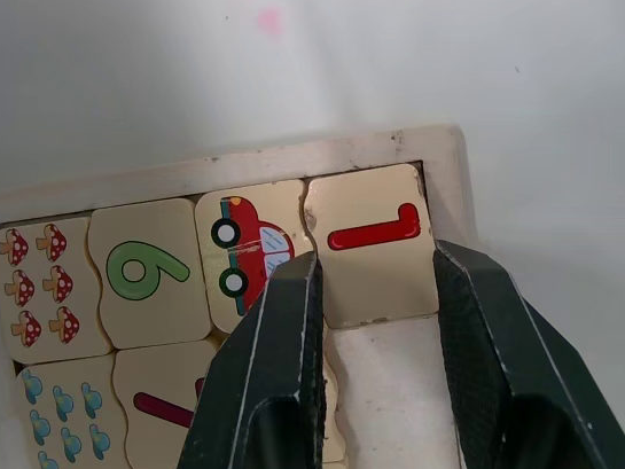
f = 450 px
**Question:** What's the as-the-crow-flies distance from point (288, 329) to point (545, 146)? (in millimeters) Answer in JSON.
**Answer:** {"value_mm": 78}

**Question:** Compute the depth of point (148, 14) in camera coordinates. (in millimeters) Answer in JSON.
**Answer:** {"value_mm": 114}

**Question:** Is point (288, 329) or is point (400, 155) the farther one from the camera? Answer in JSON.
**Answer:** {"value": "point (400, 155)"}

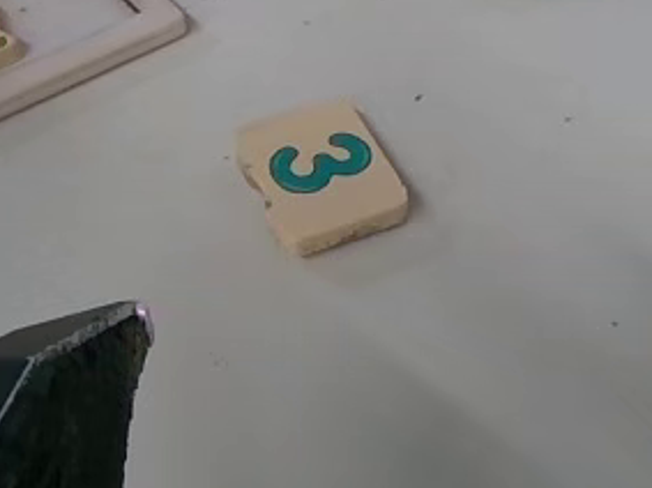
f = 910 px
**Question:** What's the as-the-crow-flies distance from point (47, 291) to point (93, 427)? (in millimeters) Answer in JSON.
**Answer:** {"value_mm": 95}

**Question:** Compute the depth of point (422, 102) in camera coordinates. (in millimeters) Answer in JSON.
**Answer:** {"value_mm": 202}

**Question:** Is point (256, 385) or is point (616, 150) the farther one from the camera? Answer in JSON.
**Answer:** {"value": "point (616, 150)"}

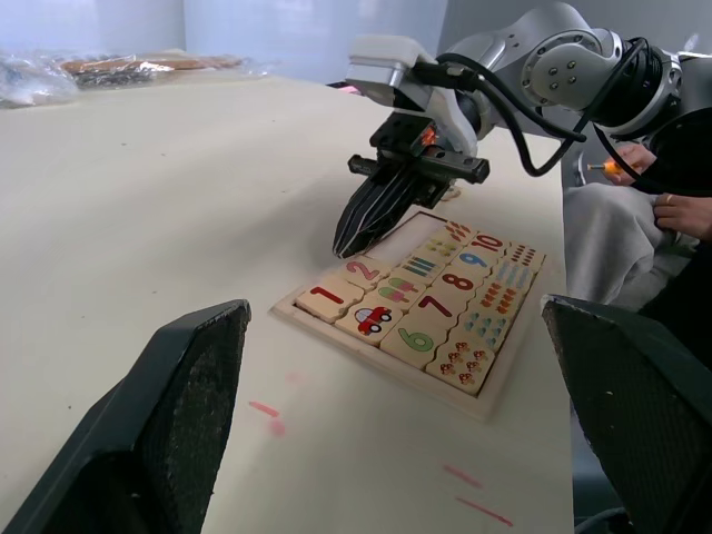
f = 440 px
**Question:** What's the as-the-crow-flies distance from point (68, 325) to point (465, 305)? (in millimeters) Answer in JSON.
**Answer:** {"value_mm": 224}

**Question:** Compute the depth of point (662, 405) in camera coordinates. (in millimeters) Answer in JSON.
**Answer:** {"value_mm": 64}

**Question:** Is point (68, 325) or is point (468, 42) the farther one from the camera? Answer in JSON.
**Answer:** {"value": "point (468, 42)"}

